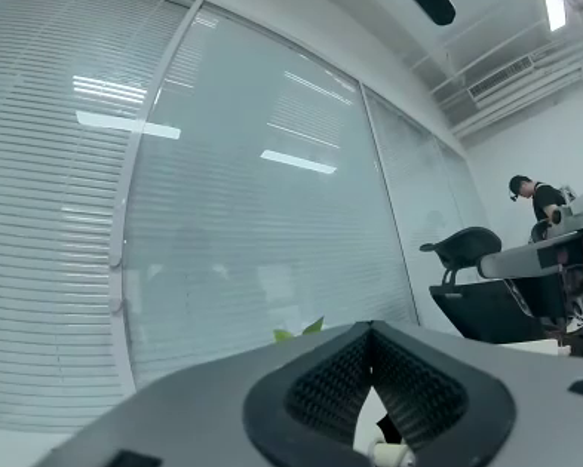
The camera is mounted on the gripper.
**Question:** Is the spot at column 201, row 186 nearer the camera than the spot at column 352, row 24, or is it the reverse?
**Answer:** the spot at column 201, row 186

**Question:** Is the spot at column 488, row 223 nearer to the camera than the spot at column 401, row 37, or the other way round?
**Answer:** the spot at column 401, row 37

**Question:** What's the depth to the spot at column 448, row 326?
**Answer:** approx. 102 cm

